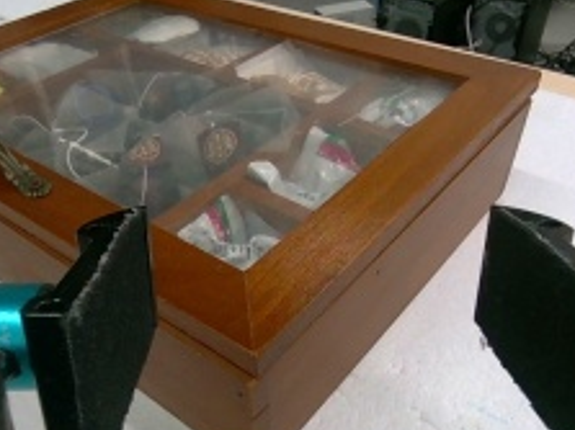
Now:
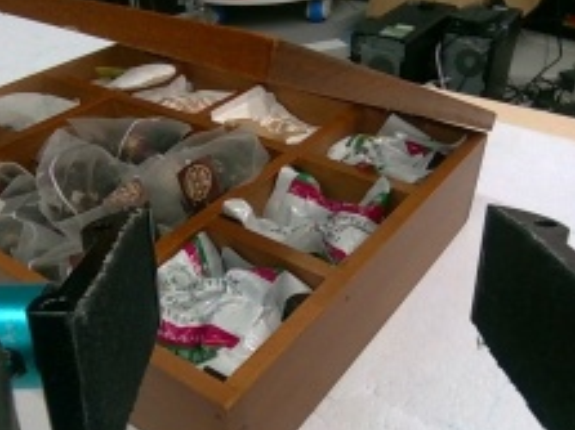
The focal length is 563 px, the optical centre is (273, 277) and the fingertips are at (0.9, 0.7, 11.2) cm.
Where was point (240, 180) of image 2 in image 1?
[267, 141]
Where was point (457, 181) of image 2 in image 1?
[496, 152]
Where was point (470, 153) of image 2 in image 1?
[511, 122]
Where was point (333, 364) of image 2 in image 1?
[359, 340]
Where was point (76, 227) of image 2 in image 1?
[91, 187]
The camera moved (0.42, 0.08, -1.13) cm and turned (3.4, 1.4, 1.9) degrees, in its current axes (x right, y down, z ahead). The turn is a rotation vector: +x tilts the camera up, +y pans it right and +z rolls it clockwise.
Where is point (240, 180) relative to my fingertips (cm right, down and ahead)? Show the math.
Same point in image 1: (267, 141)
Lens distortion: small, but the parallax is too slight for a reliable depth
Depth ~ 23.9 cm
Right of the camera = (x - centre x) * depth / focal length = (240 - 273) * 23.9 / 563 = -1.4 cm
Down from the camera = (y - centre y) * depth / focal length = (180 - 277) * 23.9 / 563 = -4.1 cm
From the fingertips = (right, down, depth) - fingertips = (-1.4, -4.1, 23.9) - (0.9, 0.7, 11.2) = (-2.3, -4.8, 12.7) cm
If I closed now, would that point be between the fingertips? no
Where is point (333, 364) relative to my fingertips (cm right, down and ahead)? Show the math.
Same point in image 1: (359, 340)
Lens distortion: small
With the camera's turn undone = (359, 340) rotated by (-3.4, -1.4, -1.9) degrees = (348, 371)
Disparity in x = 348 - 333 = 15 px
Pixels from centre = 348 - 273 = 75 px
Depth = (focal length * move right - pixels from centre * move ahead) / disparity = (563 * 0.42 - 75 * (-1.13)) / 15 = (236.46 - (-84.75)) / 15 = 321.21 / 15 = 21.4 cm
Right of the camera = (x - centre x) * depth / focal length = (333 - 273) * 21.4 / 563 = 2.3 cm
Down from the camera = (y - centre y) * depth / focal length = (364 - 277) * 21.4 / 563 = 3.3 cm
From the fingertips = (right, down, depth) - fingertips = (2.3, 3.3, 21.4) - (0.9, 0.7, 11.2) = (1.4, 2.6, 10.2) cm
If I closed now, would that point be between the fingertips? no
